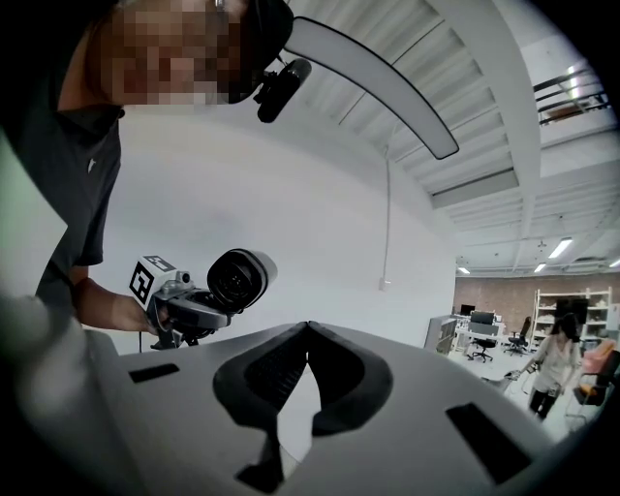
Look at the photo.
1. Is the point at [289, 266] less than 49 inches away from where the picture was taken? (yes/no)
Yes.
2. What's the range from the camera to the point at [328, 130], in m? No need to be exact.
0.76
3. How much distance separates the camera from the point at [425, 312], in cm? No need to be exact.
112
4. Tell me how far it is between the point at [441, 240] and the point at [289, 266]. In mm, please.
1692
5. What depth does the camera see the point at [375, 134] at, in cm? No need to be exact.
91
